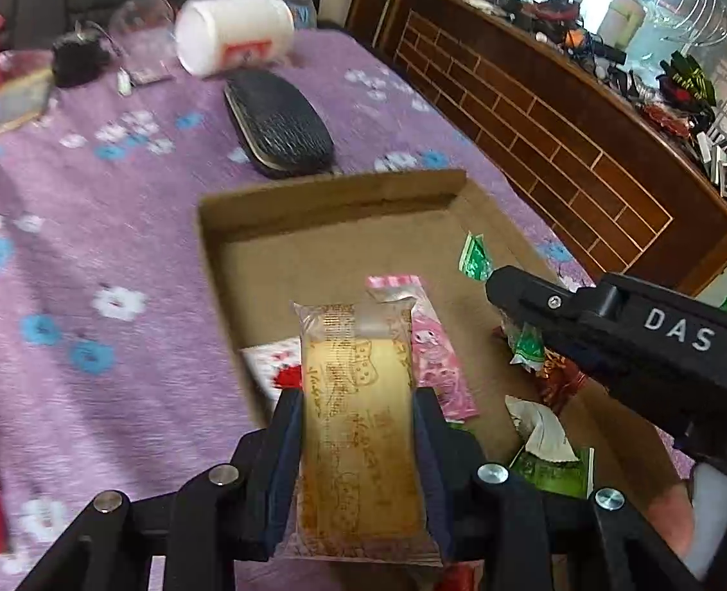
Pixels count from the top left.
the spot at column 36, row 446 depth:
129 mm
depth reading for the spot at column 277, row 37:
351 mm
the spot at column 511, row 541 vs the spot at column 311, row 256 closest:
the spot at column 511, row 541
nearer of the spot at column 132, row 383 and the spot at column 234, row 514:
the spot at column 234, row 514
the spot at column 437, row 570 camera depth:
138 mm
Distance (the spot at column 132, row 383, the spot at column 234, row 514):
127 mm
